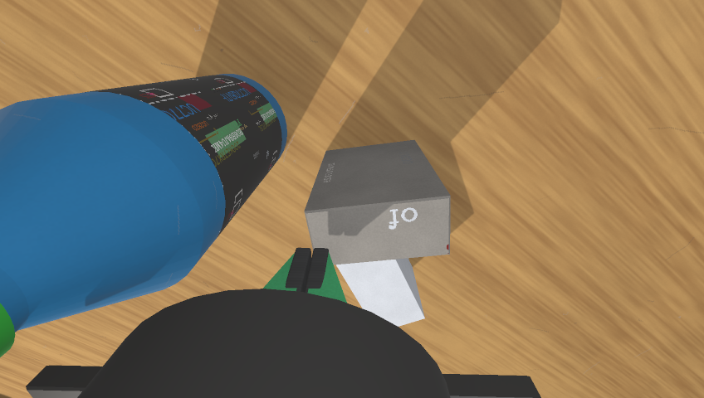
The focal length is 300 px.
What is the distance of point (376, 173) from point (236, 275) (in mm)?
170

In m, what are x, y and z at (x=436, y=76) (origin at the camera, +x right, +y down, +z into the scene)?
(0.051, -0.075, 0.182)

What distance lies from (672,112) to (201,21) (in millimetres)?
293

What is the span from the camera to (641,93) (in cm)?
18.3

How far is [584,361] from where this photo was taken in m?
0.289

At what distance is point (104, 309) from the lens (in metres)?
0.275

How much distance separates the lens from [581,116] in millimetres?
190

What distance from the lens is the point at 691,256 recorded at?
0.234m

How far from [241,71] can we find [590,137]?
0.228m

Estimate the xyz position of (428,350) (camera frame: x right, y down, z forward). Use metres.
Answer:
(0.074, 0.146, 0.288)

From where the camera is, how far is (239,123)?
0.131 m

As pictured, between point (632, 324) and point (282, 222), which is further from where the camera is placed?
point (632, 324)

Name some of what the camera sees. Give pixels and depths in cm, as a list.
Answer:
- box (378, 205): 12.1 cm
- bottle (123, 189): 7.5 cm
- block (385, 289): 18.8 cm

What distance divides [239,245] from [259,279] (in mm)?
37

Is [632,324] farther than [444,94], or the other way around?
[632,324]

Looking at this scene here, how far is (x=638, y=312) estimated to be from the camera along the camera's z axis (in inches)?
10.24

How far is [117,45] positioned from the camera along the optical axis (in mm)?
179
